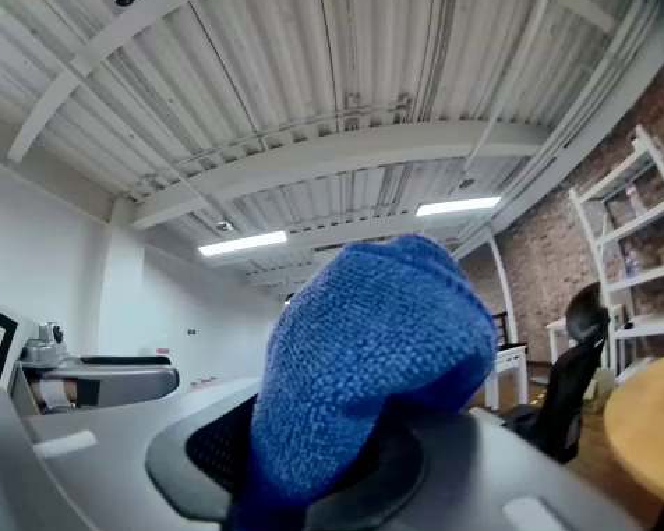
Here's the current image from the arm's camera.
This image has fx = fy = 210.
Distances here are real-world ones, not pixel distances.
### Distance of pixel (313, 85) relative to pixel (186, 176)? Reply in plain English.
Straight-line distance, pixel (186, 176) to pixel (313, 85): 1.52 metres.

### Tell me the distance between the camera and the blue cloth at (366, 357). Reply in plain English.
The blue cloth at (366, 357) has a depth from the camera of 0.06 metres.

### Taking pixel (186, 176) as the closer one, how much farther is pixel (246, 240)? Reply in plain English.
Seen from the camera, pixel (246, 240) lies further off than pixel (186, 176) by about 1.29 metres.

